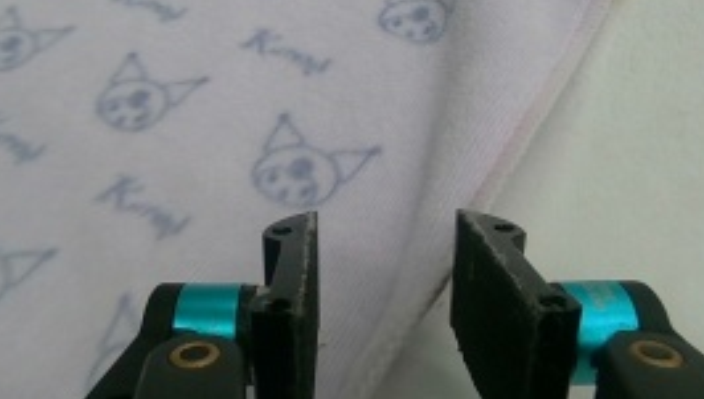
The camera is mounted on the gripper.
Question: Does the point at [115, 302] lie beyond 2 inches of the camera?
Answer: Yes

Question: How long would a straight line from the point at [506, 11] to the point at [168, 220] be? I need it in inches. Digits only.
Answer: 4.4

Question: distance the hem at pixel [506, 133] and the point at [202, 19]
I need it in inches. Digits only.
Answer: 4.2

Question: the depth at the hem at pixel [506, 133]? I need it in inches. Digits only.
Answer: 5.7

